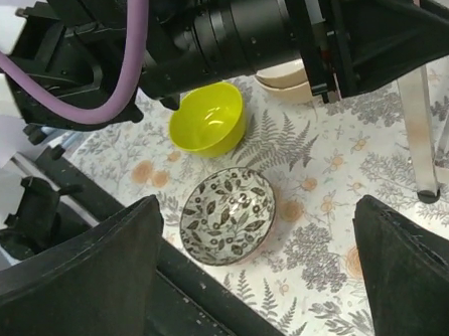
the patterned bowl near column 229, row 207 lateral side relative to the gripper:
left
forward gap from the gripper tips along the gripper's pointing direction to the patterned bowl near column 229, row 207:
20.9 centimetres
